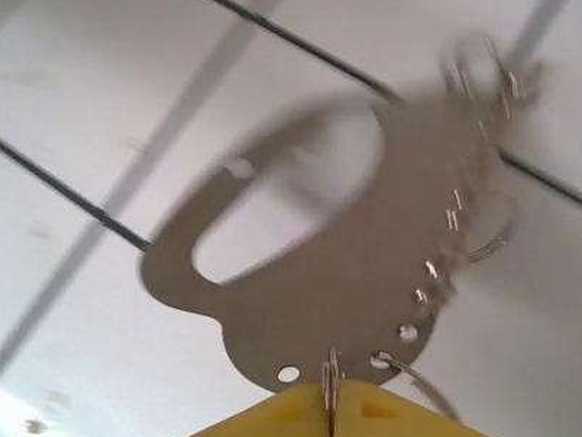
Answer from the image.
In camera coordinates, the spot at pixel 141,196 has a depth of 222 mm.
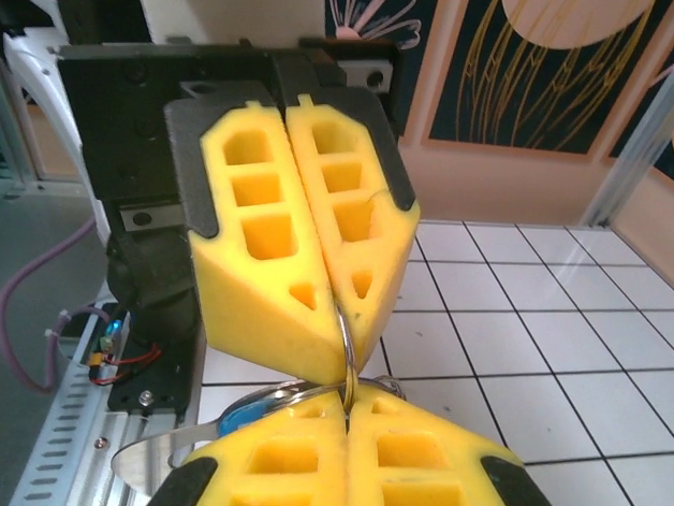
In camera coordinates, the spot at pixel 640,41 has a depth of 646 mm.
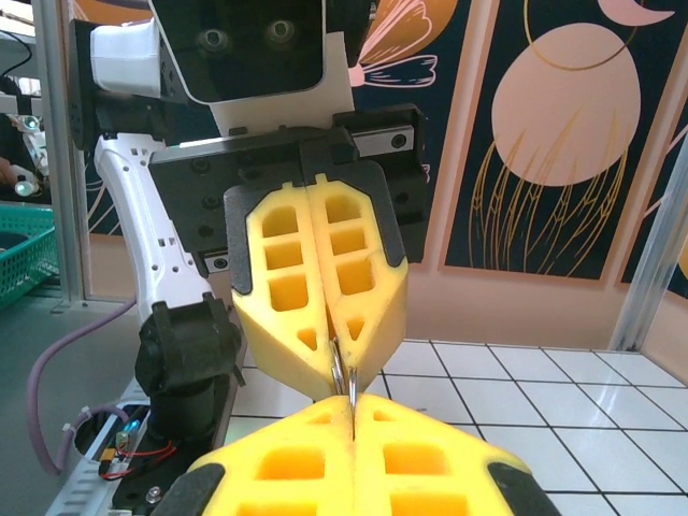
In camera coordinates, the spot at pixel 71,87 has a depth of 415 mm.
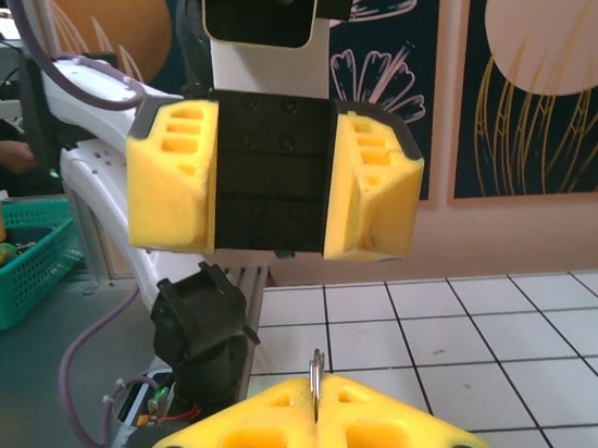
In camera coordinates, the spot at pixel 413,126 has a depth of 684 mm.
